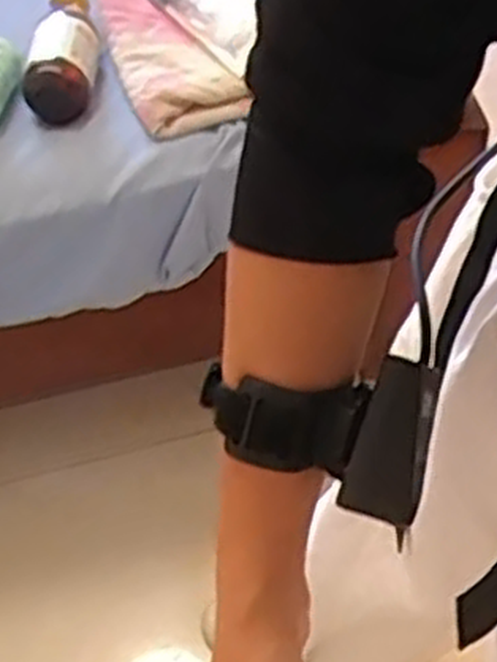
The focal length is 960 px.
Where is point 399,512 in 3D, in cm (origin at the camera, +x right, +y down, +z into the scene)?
(6.5, 7.8, 40.7)

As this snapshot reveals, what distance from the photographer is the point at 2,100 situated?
107.8 centimetres

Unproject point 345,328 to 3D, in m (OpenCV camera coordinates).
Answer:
(0.041, 0.000, 0.402)

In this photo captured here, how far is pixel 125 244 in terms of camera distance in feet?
3.450

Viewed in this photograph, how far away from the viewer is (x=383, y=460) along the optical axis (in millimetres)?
407

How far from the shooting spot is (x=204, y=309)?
3.841 ft

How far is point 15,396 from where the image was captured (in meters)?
1.241

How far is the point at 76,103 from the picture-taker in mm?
1063

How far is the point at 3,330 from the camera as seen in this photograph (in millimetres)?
1091

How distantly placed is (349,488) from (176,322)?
2.583 feet

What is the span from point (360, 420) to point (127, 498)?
43.97 inches

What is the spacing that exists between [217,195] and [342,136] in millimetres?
696

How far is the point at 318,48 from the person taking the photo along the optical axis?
0.350 m

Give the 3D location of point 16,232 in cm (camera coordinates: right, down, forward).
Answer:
(-23.6, -9.8, 100.6)

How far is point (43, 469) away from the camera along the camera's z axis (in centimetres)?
144.3
